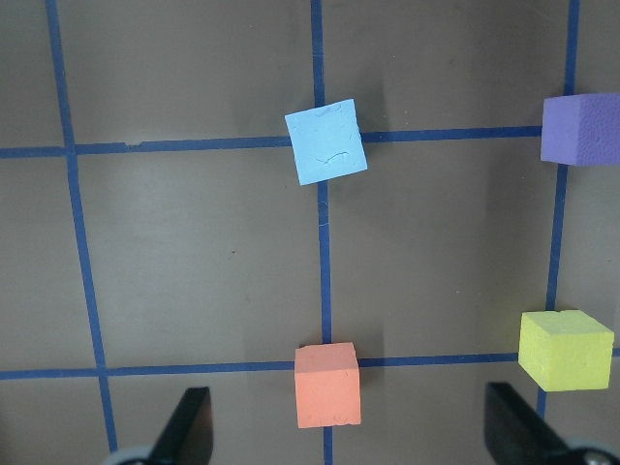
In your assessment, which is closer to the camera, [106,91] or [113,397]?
[106,91]

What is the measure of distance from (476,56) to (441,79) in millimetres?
38

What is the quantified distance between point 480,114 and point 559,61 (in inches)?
3.40

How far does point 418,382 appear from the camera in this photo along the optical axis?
49.2 cm

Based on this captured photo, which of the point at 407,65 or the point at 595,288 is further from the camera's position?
the point at 595,288

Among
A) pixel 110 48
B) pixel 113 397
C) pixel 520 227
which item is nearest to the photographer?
pixel 110 48

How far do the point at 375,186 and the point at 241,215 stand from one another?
0.136 metres

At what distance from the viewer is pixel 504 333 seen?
1.577 feet

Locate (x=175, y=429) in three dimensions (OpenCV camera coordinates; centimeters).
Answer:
(-3.6, 5.2, 11.9)

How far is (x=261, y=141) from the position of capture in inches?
17.18

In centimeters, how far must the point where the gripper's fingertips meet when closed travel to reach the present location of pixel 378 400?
36.6

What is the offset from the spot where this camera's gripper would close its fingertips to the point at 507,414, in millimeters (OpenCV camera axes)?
(44, -6, -32)

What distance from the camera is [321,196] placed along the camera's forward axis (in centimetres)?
44.8

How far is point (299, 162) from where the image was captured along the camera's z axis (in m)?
0.382

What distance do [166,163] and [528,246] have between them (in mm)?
373

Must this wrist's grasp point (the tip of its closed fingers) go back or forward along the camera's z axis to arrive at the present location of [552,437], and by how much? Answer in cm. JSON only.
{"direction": "back", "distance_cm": 4.9}

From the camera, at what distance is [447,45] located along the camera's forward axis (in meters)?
0.417

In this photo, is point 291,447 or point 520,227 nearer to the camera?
point 520,227

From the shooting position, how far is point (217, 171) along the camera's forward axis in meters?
0.442

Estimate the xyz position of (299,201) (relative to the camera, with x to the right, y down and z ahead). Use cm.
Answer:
(-1.2, -3.1, 44.9)

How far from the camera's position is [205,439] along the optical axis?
138 mm

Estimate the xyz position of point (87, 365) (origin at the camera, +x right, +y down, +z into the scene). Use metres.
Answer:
(-0.243, 0.144, 0.487)

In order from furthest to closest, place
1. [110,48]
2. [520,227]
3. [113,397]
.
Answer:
[113,397] > [520,227] > [110,48]

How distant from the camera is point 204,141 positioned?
436mm

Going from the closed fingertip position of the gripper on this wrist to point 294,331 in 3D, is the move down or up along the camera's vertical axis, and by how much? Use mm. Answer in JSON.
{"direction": "down", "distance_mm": 48}

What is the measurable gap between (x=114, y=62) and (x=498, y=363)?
0.494m

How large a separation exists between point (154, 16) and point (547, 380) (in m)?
0.499
